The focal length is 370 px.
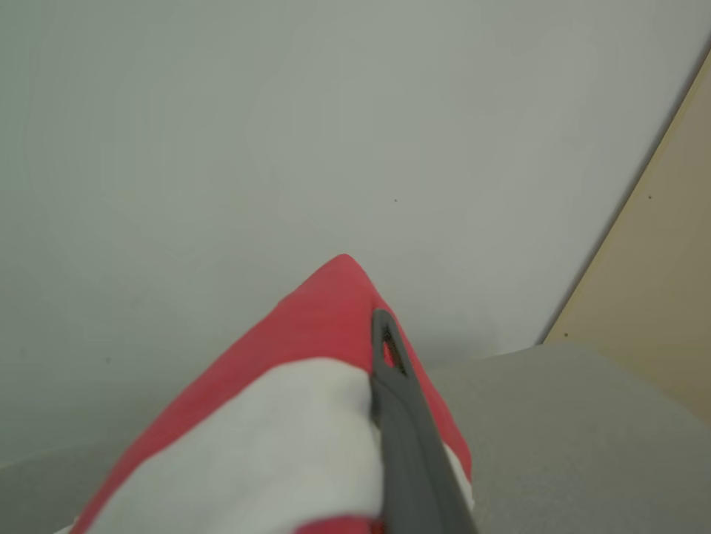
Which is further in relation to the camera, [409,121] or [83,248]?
[409,121]

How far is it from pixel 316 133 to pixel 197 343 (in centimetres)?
32.5

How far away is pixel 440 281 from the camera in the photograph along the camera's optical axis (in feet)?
2.07

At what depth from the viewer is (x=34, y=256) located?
39.2cm

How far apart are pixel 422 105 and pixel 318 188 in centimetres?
17.3

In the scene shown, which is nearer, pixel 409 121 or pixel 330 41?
pixel 330 41

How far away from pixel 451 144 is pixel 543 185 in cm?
21.7

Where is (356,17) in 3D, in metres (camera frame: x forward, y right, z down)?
(0.409, 0.001, -0.271)

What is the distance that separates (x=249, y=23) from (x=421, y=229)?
0.34 metres

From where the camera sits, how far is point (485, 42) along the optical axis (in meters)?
0.47

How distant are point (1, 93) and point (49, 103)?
0.120 feet

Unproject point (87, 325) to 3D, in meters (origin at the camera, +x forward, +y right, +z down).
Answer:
(0.440, -0.327, 0.072)

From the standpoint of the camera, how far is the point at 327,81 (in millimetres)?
429

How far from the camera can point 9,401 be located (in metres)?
0.43

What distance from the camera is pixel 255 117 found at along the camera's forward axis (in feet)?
1.39

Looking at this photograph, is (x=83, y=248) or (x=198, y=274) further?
(x=198, y=274)

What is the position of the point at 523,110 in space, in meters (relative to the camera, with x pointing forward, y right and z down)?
(0.537, 0.248, -0.232)

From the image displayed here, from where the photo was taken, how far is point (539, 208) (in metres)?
0.65

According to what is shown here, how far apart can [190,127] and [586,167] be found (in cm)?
64.2

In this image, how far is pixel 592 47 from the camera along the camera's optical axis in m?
0.53

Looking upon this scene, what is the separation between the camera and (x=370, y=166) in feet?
1.61
